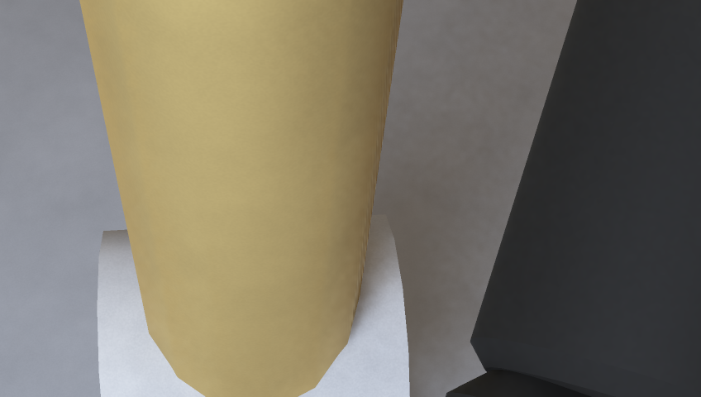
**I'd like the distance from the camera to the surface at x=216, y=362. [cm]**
Approximately 40.6 centimetres

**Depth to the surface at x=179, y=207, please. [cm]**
Approximately 32.2 centimetres

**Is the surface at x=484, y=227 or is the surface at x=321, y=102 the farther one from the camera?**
The surface at x=484, y=227

